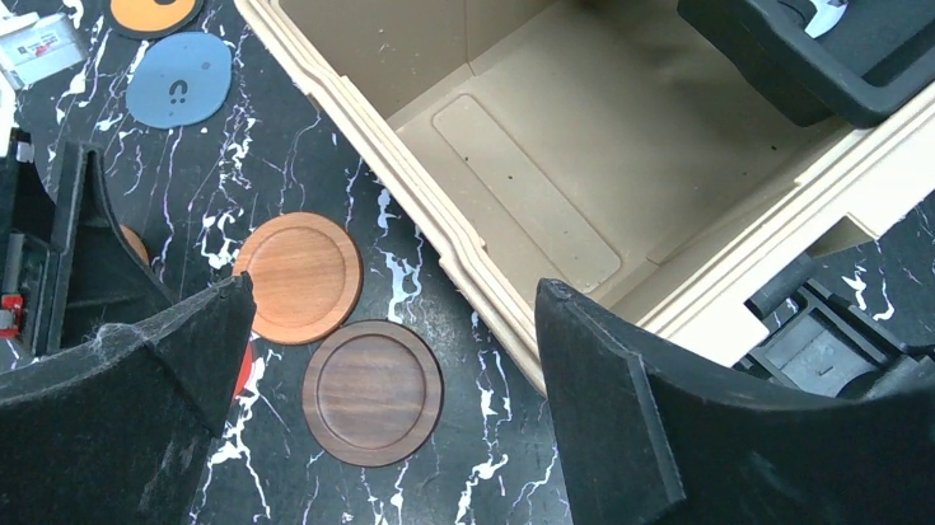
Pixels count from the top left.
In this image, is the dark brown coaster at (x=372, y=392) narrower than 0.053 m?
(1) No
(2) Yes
1

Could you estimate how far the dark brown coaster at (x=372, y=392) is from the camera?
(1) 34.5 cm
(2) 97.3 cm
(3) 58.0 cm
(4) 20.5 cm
1

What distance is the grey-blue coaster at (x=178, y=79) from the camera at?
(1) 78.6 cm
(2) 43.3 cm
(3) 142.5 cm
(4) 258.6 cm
2

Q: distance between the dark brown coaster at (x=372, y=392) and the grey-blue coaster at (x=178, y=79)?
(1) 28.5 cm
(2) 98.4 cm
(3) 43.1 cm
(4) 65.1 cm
1

